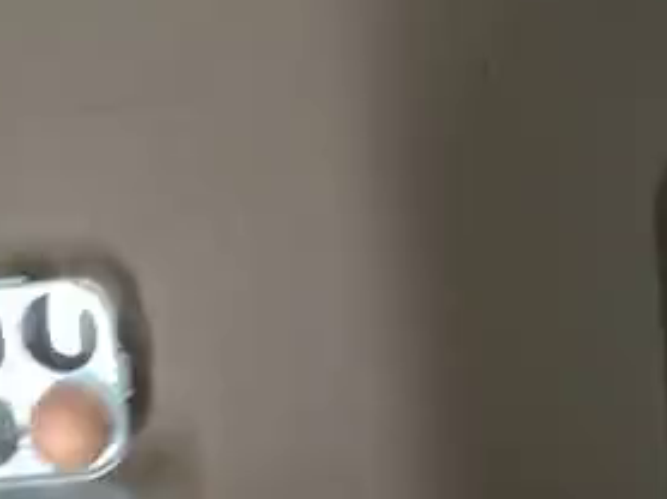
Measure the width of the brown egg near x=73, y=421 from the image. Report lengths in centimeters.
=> Maybe 3.8 centimeters.
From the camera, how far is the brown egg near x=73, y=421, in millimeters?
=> 446 millimeters or so.
